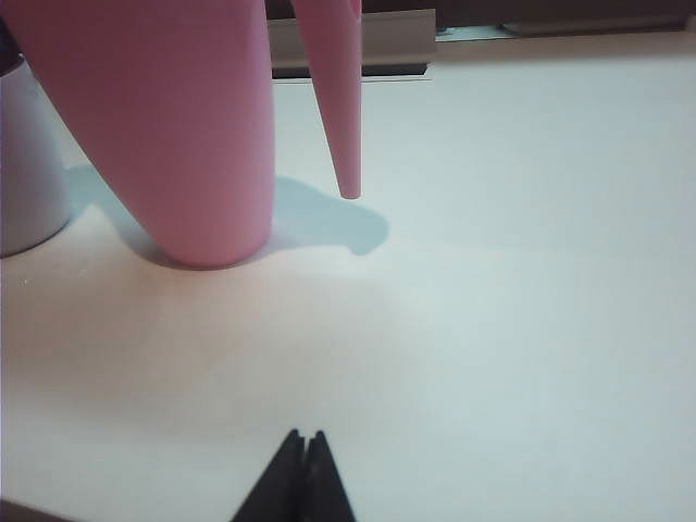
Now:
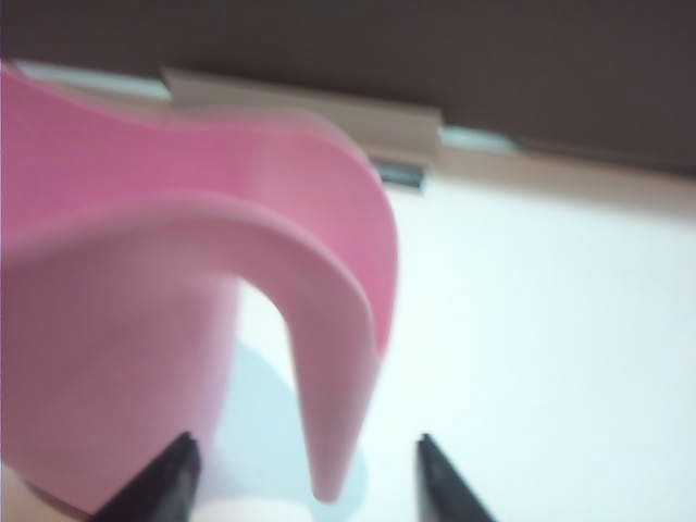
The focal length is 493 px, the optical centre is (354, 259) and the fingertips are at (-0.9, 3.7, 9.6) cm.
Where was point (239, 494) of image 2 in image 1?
[293, 245]
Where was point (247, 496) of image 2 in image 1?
[299, 245]
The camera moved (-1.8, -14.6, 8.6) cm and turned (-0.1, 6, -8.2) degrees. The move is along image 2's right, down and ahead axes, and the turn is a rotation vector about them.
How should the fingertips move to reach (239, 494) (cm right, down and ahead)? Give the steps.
In image 1: (293, 245)
Lens distortion: small
Corrected for the turn = (293, 245) rotated by (0.1, -6, 8.2) degrees = (243, 231)
Disparity in y = 231 - 494 = -263 px
Pixels from centre = 231 - 259 = -28 px
Depth = (focal length · move down - pixels from centre · move ahead) / disparity = (493 · (-14.6) - (-28) · 8.6) / (-263) = (-7197.8 - (-240.8)) / (-263) = -6957 / (-263) = 26.5 cm
Right of the camera ≈ -6.1 cm
Down from the camera ≈ 12.5 cm
From the fingertips = (right, down, depth) - fingertips = (-6.1, 12.5, 26.5) - (-0.9, 3.7, 9.6) = (-5.2, 8.8, 16.9) cm
Is that point where the fingertips would close? no
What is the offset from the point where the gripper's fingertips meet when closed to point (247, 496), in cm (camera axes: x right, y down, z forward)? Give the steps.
In image 1: (299, 245)
Lens distortion: small
Corrected for the turn = (299, 245) rotated by (0.1, -6, 8.2) degrees = (249, 232)
Disparity in y = 232 - 496 = -264 px
Pixels from centre = 232 - 259 = -27 px
Depth = (focal length · move down - pixels from centre · move ahead) / disparity = (493 · (-14.6) - (-27) · 8.6) / (-264) = (-7197.8 - (-232.2)) / (-264) = -6965.6 / (-264) = 26.4 cm
Right of the camera = (x - centre x) · depth / focal length = (247 - 354) · 26.4 / 493 = -5.7 cm
Down from the camera = (y - centre y) · depth / focal length = (496 - 259) · 26.4 / 493 = 12.7 cm
From the fingertips = (right, down, depth) - fingertips = (-5.7, 12.7, 26.4) - (-0.9, 3.7, 9.6) = (-4.8, 9.0, 16.8) cm
Is that point where the fingertips would close? no
